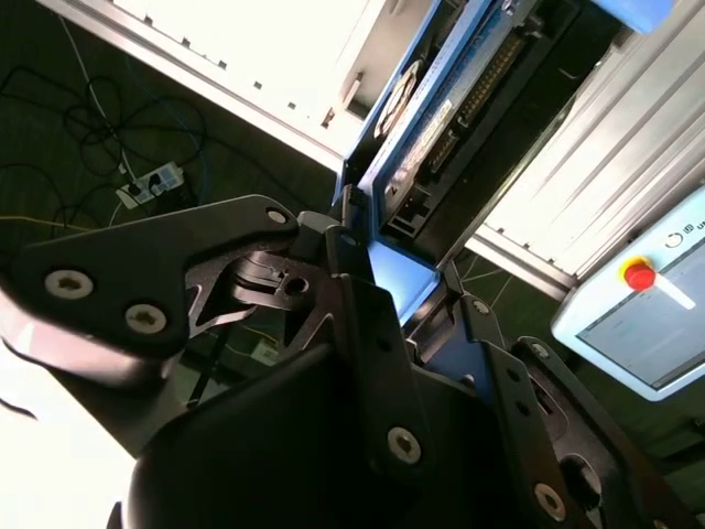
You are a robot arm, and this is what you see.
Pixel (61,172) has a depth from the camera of 139.3 cm.
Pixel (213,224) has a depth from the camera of 9.6 cm.
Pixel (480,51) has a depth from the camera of 11.9 cm.
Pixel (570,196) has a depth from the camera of 49.2 cm.
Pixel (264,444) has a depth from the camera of 6.4 cm.
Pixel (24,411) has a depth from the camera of 6.9 cm.
